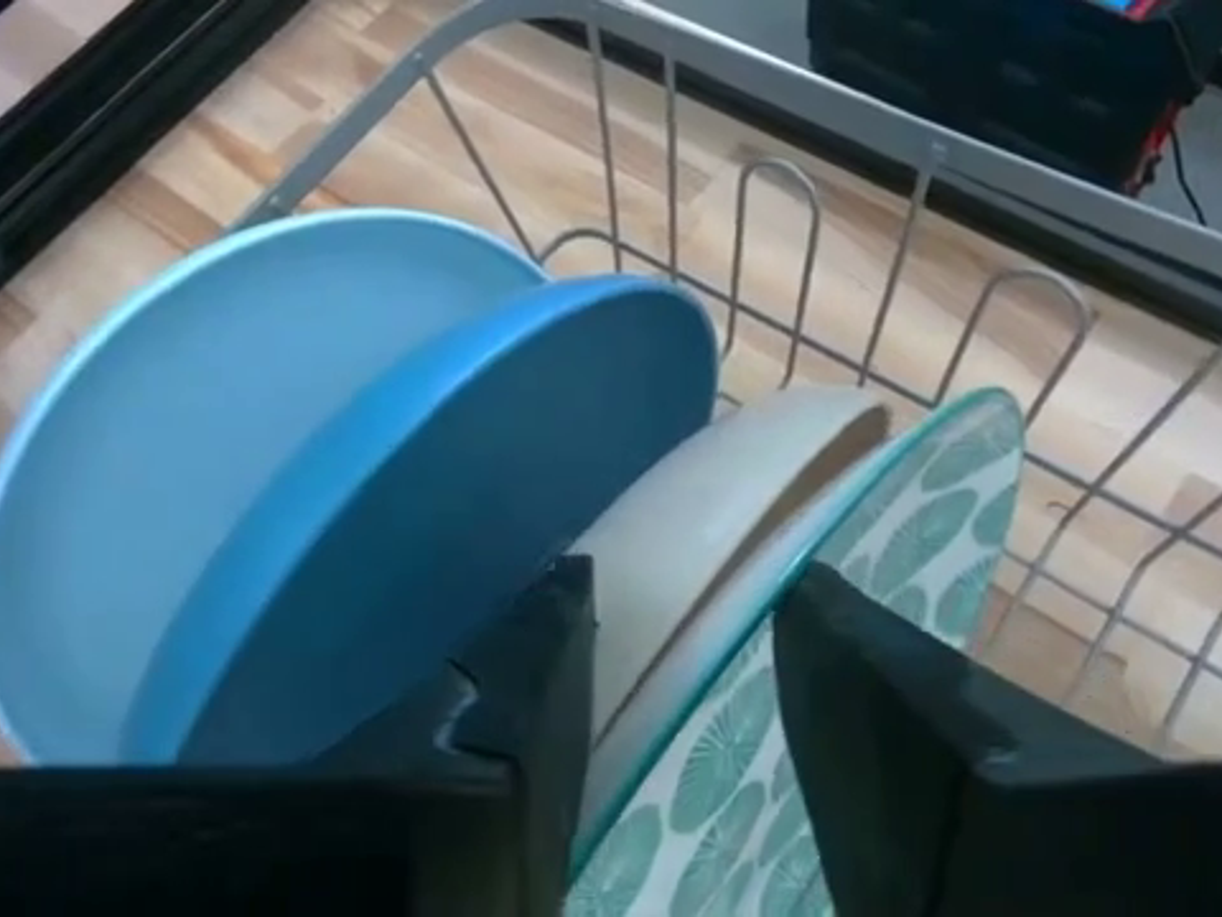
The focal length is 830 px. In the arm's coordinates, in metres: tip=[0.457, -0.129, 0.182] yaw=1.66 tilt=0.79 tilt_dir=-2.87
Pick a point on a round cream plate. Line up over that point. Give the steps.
Round cream plate: at (698, 551)
Where the gripper would land: (718, 598)
Offset right in the image ≈ -0.001 m
Offset up in the image ≈ 0.003 m
Image right, in the arm's axes = (cos(yaw), sin(yaw)) = (cos(1.66), sin(1.66)) = (-0.089, 0.996)
Image up, in the arm's axes = (-sin(yaw), cos(yaw)) = (-0.996, -0.089)
Move = offset right × image right + offset up × image up = -0.001 × (-0.089, 0.996) + 0.003 × (-0.996, -0.089) = (-0.003, -0.001) m
Goal = tip + move = (0.457, -0.129) + (-0.003, -0.001) = (0.454, -0.130) m
Length of the move = √((-0.003)² + (-0.001)²) = 0.003 m
Lined up before the move (within 0.02 m)? 0.003 < 0.02, so yes
